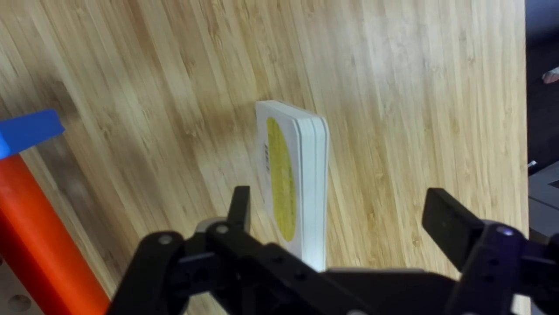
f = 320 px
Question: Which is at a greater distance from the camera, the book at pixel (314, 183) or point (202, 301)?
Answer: point (202, 301)

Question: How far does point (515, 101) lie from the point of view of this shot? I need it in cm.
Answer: 29.4 centimeters

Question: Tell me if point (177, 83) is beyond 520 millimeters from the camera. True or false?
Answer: false

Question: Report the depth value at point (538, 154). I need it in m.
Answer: 1.599 meters

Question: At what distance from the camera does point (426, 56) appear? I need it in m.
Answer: 0.263 meters

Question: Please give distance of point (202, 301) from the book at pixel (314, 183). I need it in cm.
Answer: 18.8 centimeters

